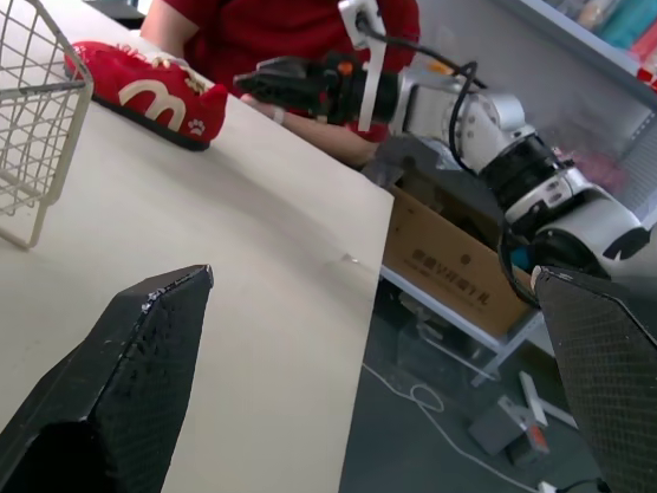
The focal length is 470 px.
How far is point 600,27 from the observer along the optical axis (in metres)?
1.300

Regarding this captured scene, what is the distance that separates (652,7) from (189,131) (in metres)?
1.377

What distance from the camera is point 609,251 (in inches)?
13.82

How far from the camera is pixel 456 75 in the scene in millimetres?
448

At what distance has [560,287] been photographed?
9.4 cm

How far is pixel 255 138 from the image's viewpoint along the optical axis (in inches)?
22.91

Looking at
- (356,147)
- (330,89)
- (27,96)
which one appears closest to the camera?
(27,96)

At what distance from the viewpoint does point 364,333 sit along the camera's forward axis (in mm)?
378

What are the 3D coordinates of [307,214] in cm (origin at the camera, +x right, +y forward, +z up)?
(-2.2, 49.3, 3.3)

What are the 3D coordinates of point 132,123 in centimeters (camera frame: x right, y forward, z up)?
(-18.9, 44.8, 11.9)

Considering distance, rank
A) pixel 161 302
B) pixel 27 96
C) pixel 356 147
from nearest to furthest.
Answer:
pixel 161 302
pixel 27 96
pixel 356 147

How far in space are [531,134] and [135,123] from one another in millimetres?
368

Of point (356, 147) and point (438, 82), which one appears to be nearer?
point (438, 82)

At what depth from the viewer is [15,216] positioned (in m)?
0.274

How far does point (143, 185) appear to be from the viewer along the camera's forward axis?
1.240 feet

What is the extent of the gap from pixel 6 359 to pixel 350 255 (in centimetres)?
31.3

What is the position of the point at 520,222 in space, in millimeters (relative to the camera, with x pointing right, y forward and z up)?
(169, 409, 21)

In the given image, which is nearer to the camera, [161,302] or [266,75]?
[161,302]

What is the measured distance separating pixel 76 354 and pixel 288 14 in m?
0.911

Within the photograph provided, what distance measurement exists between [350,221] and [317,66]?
0.563ft

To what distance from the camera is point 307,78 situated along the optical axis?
45.6cm

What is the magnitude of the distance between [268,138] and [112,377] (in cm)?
57.3

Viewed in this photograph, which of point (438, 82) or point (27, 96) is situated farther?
point (438, 82)
